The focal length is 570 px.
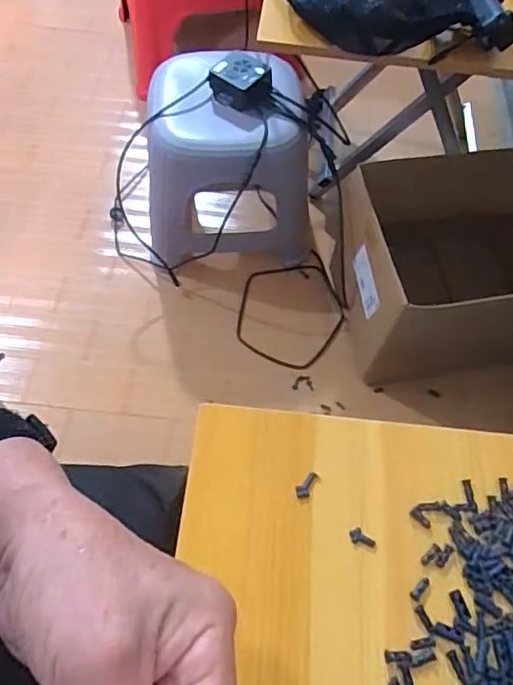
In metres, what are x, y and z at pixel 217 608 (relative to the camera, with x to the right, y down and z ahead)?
(-0.015, 0.100, 0.239)

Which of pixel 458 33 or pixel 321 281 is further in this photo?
pixel 321 281

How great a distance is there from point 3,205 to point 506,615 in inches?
46.22

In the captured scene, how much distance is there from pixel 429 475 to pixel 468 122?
1.136m

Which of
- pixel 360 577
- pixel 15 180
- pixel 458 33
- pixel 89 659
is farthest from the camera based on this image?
pixel 15 180

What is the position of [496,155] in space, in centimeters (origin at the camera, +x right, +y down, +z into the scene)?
(40.0, -31.3, 90.7)

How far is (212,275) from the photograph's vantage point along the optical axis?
113.7 centimetres

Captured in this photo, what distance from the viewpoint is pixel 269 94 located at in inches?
35.79

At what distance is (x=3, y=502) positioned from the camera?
249mm

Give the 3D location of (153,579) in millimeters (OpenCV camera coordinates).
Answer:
(-39, 88, 235)

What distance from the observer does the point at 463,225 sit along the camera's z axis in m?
1.000

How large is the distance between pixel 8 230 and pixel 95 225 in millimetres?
183

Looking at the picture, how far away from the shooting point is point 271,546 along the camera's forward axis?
0.428 meters

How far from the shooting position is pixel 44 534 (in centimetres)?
24.0

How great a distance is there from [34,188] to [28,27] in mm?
680

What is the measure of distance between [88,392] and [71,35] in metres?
1.113

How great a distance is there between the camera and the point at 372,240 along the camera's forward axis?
0.879 m

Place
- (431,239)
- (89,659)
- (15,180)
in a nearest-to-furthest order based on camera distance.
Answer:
(89,659)
(431,239)
(15,180)

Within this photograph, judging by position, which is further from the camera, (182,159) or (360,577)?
(182,159)

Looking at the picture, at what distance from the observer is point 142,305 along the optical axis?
1.093 metres

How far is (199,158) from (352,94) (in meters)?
0.538

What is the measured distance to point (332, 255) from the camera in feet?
3.705

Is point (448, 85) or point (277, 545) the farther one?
point (448, 85)
